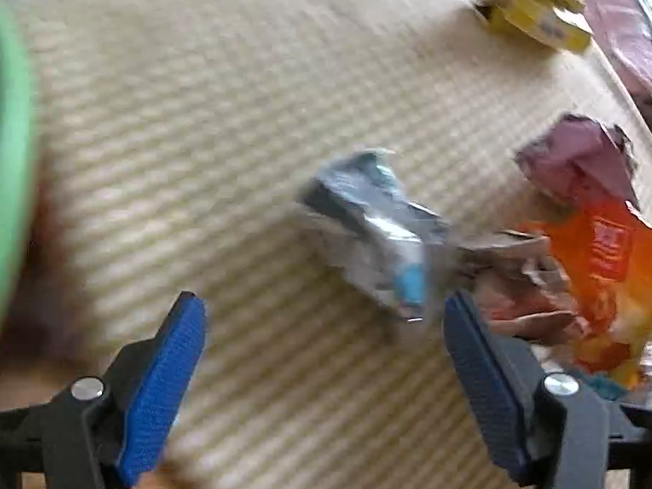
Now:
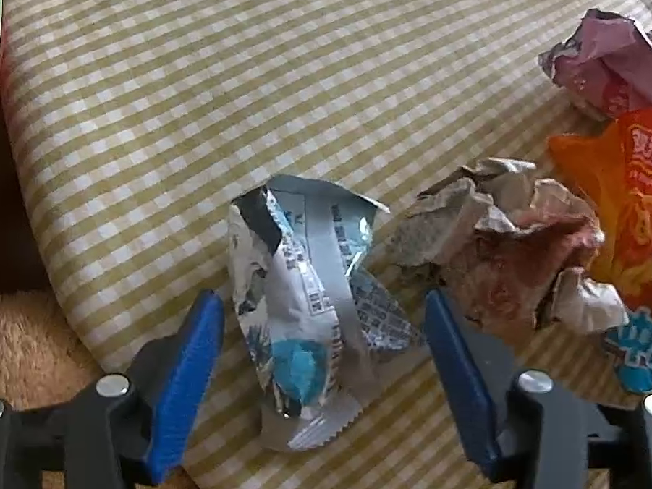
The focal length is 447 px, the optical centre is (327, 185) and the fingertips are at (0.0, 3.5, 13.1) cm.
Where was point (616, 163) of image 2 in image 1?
[579, 250]
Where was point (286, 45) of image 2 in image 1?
[295, 142]
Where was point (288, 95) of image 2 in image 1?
[297, 189]
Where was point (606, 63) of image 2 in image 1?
[573, 161]
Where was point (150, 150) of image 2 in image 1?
[176, 236]
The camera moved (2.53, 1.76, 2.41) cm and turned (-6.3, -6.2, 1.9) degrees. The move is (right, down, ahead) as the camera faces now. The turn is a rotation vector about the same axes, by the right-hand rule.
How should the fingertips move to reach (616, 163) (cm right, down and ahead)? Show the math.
Same point in image 1: (579, 250)
Lens distortion: too large to triangulate
Estimated depth ~ 18.1 cm
Right of the camera ~ 13.8 cm
Down from the camera ~ -1.0 cm
Offset = (right, down, depth) - fingertips = (13.8, -1.0, 18.1) - (0.0, 3.5, 13.1) = (13.8, -4.5, 5.0) cm
Between the fingers? no
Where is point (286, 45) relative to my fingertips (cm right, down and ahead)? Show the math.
Same point in image 1: (295, 142)
Lens distortion: small
With the camera's turn undone = (295, 142) rotated by (6.3, 6.2, -1.9) degrees = (341, 92)
Disparity in x = 341 - 286 = 55 px
Pixels from centre = 341 - 327 = 14 px
Depth = (focal length * move right - pixels from centre * move ahead) / disparity = (447 * 2.53 - 14 * 2.41) / 55 = (1130.91 - 33.74) / 55 = 1097.17 / 55 = 19.9 cm
Right of the camera ~ -1.9 cm
Down from the camera ~ -6.5 cm
Offset = (right, down, depth) - fingertips = (-1.9, -6.5, 19.9) - (0.0, 3.5, 13.1) = (-1.9, -10.0, 6.8) cm
Between the fingers? no
